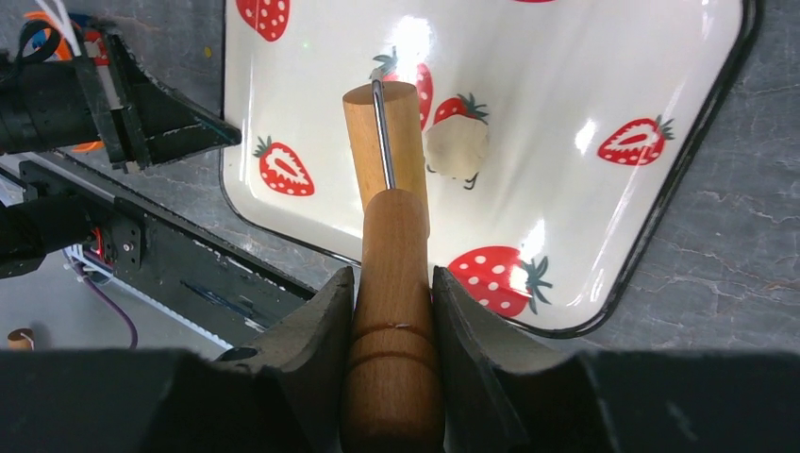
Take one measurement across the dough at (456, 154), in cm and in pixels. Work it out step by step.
Real span ≈ 4.6 cm
Opposite edges: (456, 115), (456, 177)
Span in the image = 177 - 115 = 62 px
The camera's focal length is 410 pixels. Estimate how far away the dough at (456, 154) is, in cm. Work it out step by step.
Distance = focal length * real span / span in the image = 410 * 4.6 / 62 = 30.4 cm
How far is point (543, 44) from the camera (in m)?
0.267
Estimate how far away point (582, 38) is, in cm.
25.8
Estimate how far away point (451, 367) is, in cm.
9.8
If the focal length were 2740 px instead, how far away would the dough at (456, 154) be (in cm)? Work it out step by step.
Distance = focal length * real span / span in the image = 2740 * 4.6 / 62 = 203.3 cm
